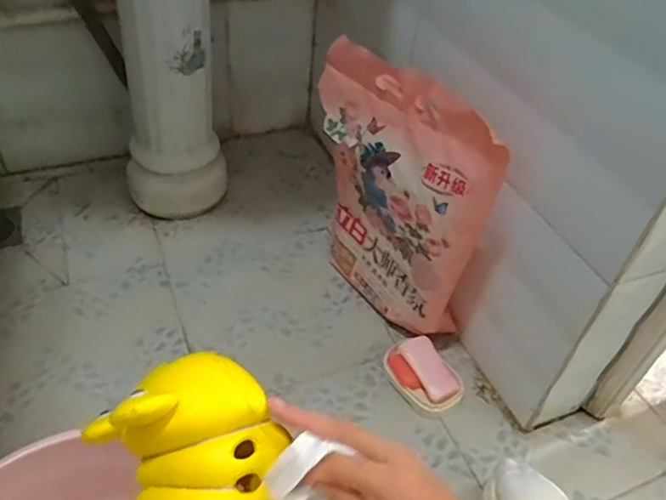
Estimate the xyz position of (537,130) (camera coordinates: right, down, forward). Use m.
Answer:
(0.234, -0.137, 0.655)

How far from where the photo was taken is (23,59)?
1.011m

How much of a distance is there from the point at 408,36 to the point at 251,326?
0.516 meters

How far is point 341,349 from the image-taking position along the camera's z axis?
903 mm

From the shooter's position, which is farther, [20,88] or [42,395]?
[20,88]

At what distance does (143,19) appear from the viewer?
0.847m

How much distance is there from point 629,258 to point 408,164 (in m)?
0.280

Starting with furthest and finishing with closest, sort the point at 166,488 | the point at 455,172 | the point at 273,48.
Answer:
the point at 273,48
the point at 455,172
the point at 166,488

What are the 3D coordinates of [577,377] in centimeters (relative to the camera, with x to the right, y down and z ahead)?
(33.1, 17.2, 77.3)

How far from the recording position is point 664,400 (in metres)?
0.873

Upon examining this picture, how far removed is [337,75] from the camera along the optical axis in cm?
78.0

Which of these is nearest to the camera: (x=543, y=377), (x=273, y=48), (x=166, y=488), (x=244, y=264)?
(x=166, y=488)

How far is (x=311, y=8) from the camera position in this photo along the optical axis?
1.165 metres

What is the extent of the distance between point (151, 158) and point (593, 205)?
74.0 centimetres

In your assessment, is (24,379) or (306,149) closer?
(24,379)

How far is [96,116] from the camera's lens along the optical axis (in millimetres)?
1128

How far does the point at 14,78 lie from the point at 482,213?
34.45 inches

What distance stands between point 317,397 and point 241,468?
0.454m

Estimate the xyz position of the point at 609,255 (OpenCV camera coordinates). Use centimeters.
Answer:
(28.4, 0.6, 58.7)

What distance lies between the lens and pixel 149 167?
102.4 cm

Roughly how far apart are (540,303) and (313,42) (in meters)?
0.771

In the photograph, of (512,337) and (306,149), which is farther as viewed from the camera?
(306,149)

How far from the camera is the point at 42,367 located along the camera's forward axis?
0.822 meters
